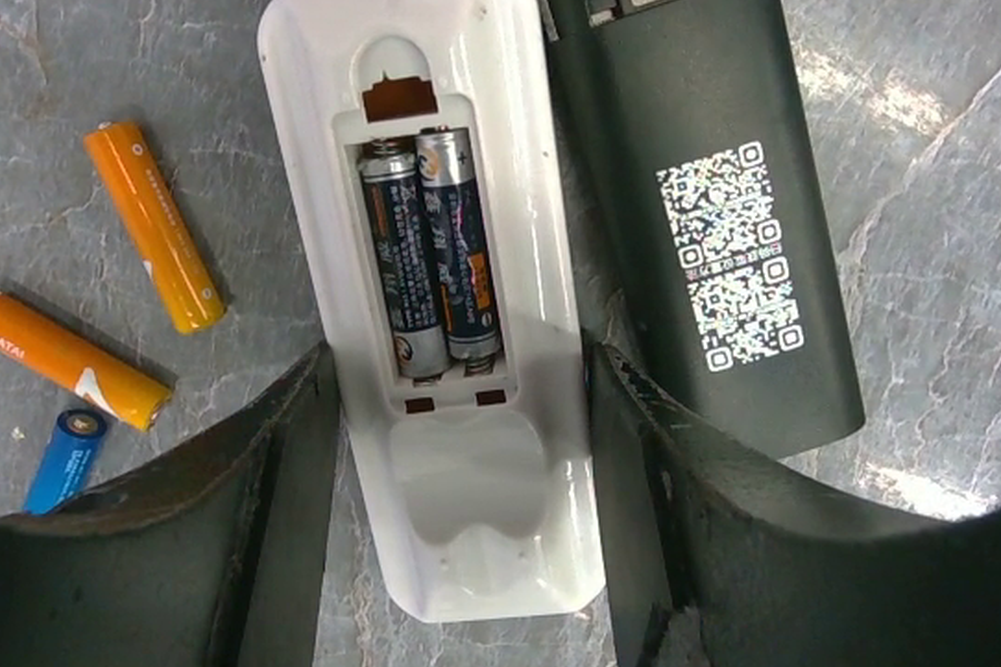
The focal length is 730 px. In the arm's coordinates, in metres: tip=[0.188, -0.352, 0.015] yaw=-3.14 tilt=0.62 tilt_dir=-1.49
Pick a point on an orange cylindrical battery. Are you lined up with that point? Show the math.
Orange cylindrical battery: pixel (6, 324)
Where the gripper would land, going straight down: (467, 366)
Offset right in the picture ≈ -0.095 m
Offset up in the picture ≈ 0.009 m
Picture right, in the arm's axes = (cos(yaw), sin(yaw)) = (cos(-3.14), sin(-3.14)) = (-1.000, -0.002)
Picture up, in the arm's axes = (-sin(yaw), cos(yaw)) = (0.002, -1.000)
Move = offset right × picture right + offset up × picture up = -0.095 × (-1.000, -0.002) + 0.009 × (0.002, -1.000) = (0.095, -0.009) m
New position = tip + move = (0.188, -0.352) + (0.095, -0.009) = (0.283, -0.361) m
Distance to move = √(0.095² + (-0.009)²) = 0.095 m
Lined up (within 0.02 m)? 0.095 ≥ 0.02, so no
